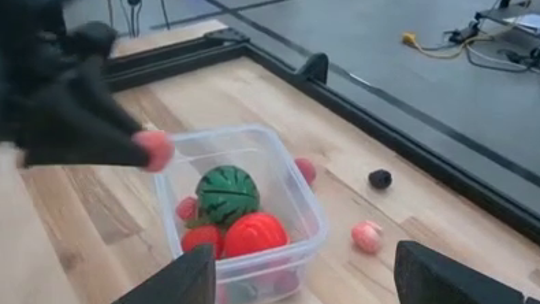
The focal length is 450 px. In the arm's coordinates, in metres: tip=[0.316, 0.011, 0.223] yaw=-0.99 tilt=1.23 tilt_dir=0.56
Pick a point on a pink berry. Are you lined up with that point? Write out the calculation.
Pink berry: pixel (367, 229)
Spot straight below the gripper: below the image
Offset right in the image ~ 0.100 m
Offset up in the image ~ 0.226 m
Image right, in the arm's axes = (cos(yaw), sin(yaw)) = (cos(-0.99), sin(-0.99)) = (0.549, -0.836)
Image up, in the arm's axes = (-sin(yaw), cos(yaw)) = (0.836, 0.549)
Move = offset right * image right + offset up * image up = 0.100 * (0.549, -0.836) + 0.226 * (0.836, 0.549) = (0.244, 0.040) m
New position = tip + move = (0.316, 0.011) + (0.244, 0.040) = (0.560, 0.051) m
Length of the move = sqrt(0.244**2 + 0.040**2) = 0.247 m
Lined up (within 0.02 m)? 0.247 >= 0.02, so no
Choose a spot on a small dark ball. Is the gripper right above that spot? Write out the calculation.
Small dark ball: pixel (379, 177)
Spot straight below the gripper: below the image
Offset right in the image ~ 0.133 m
Offset up in the image ~ 0.319 m
Image right, in the arm's axes = (cos(yaw), sin(yaw)) = (cos(-0.99), sin(-0.99)) = (0.549, -0.836)
Image up, in the arm's axes = (-sin(yaw), cos(yaw)) = (0.836, 0.549)
Move = offset right * image right + offset up * image up = 0.133 * (0.549, -0.836) + 0.319 * (0.836, 0.549) = (0.340, 0.064) m
New position = tip + move = (0.316, 0.011) + (0.340, 0.064) = (0.656, 0.075) m
Length of the move = sqrt(0.340**2 + 0.064**2) = 0.346 m
Lined up (within 0.02 m)? 0.346 >= 0.02, so no
